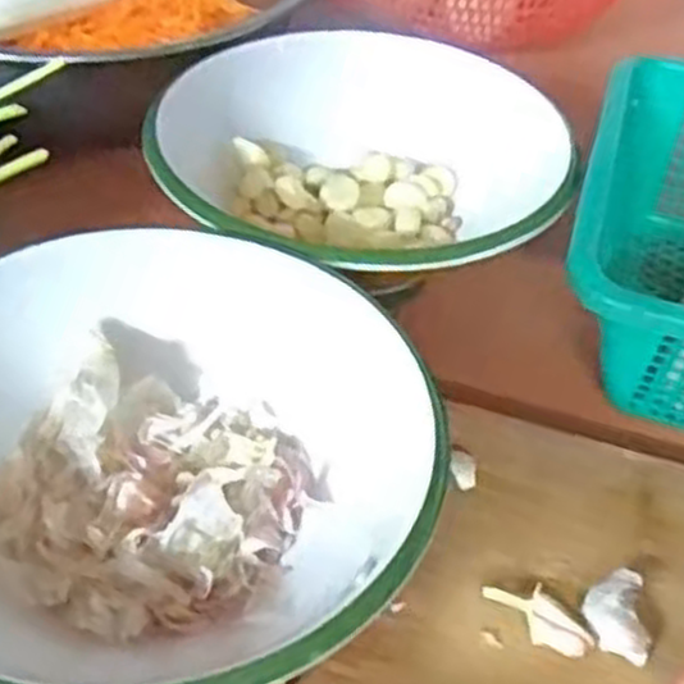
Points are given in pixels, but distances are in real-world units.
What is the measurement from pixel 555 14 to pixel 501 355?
321 mm

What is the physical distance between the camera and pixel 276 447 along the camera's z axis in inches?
16.91

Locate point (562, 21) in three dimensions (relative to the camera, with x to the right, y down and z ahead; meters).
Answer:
(0.182, -0.266, 0.809)

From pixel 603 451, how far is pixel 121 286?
0.822ft

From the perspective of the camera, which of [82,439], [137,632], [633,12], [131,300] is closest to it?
[137,632]

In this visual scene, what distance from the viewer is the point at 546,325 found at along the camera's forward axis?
0.656 metres

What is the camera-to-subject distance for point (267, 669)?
306 millimetres

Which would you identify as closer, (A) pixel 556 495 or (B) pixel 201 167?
(A) pixel 556 495

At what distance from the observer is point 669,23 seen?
95.0 centimetres

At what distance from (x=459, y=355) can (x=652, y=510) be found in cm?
21.9

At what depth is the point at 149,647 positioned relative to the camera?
371 mm

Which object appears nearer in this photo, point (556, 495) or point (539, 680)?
point (539, 680)

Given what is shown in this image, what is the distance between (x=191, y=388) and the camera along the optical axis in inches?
18.34

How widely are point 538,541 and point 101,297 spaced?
0.762 feet

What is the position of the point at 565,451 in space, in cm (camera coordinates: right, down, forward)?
(10.9, 5.4, 48.6)

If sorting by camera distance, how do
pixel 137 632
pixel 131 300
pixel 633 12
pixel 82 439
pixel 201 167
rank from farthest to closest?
pixel 633 12
pixel 201 167
pixel 131 300
pixel 82 439
pixel 137 632

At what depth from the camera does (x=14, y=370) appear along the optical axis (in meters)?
0.435

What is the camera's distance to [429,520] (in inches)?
13.74

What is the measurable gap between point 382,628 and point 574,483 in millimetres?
124

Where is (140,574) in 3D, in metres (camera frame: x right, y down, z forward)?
(-0.083, 0.096, 0.396)

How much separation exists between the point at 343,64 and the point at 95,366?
0.284 meters

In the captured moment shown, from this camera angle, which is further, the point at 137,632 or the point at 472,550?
the point at 472,550

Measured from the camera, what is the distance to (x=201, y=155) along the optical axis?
1.893 feet
